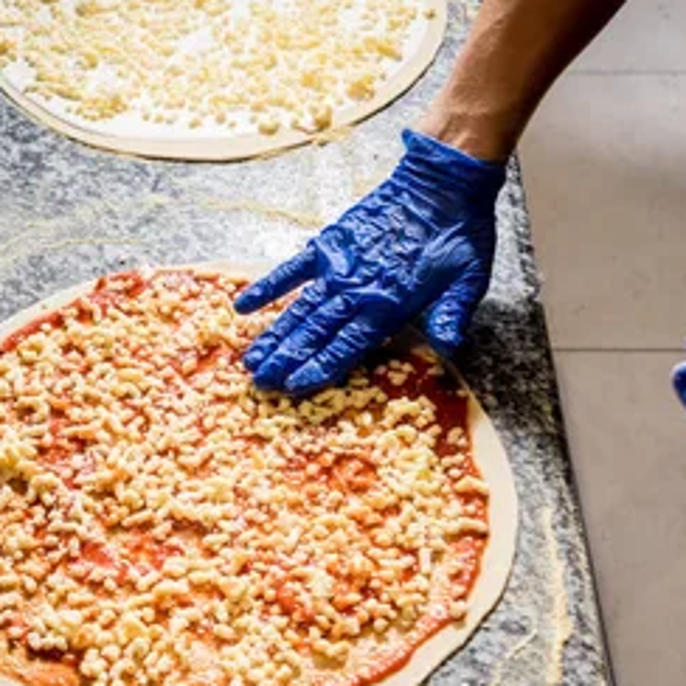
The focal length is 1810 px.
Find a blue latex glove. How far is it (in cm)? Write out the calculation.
Pixel: (383, 271)
Opposite edges: (257, 380), (501, 167)
Apparent span = √((501 - 257)² + (380 - 167)²) = 324 px
Physical span ≈ 19.5 cm
Depth = focal length · physical span / apparent span = 1810 · 19.5 / 324 = 108.9 cm
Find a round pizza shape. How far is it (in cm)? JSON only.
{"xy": [195, 521], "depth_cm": 100.1}
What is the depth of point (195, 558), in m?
0.987
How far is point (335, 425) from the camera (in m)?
1.050
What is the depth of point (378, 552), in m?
0.984
